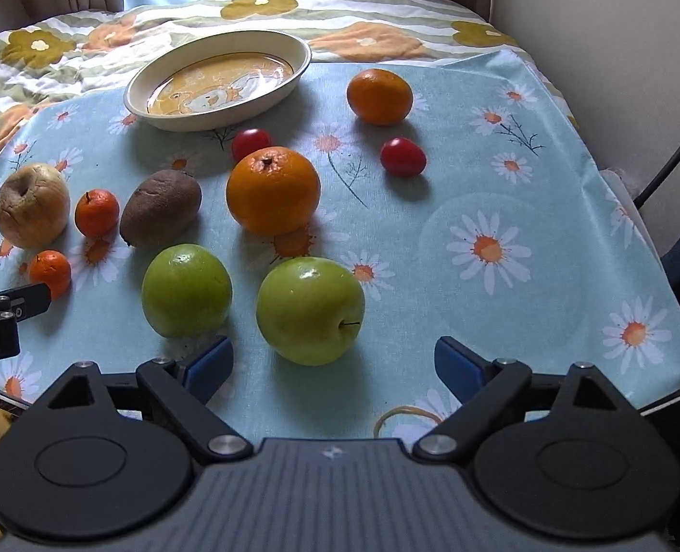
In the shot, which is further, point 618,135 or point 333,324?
point 618,135

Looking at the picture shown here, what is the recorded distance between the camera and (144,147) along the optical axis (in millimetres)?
288

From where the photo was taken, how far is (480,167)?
275 mm

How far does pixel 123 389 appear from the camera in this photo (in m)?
0.078

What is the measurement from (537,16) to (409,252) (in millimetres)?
1174

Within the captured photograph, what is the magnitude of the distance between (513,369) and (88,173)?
1.198 ft

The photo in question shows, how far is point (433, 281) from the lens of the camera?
0.723 feet

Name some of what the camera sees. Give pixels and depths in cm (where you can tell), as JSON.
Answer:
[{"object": "green apple", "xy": [309, 308], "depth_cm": 16.1}, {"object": "rubber band", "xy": [401, 416]}, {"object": "empty cream dish", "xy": [274, 90], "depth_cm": 27.0}]

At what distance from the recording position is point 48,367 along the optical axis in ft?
0.587

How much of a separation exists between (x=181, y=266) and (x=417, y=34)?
0.949m

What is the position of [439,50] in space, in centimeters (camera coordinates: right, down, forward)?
(25.4, -56.0, 74.3)

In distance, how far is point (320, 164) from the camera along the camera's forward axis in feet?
0.893

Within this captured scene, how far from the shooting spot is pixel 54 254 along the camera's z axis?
0.197 m

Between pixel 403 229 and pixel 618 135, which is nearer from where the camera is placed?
pixel 403 229

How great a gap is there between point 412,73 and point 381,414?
1.164 ft

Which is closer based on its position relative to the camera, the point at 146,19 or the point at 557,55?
the point at 557,55

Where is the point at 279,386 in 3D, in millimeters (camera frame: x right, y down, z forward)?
(-32, 60, 185)

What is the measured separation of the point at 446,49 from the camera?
75.0cm
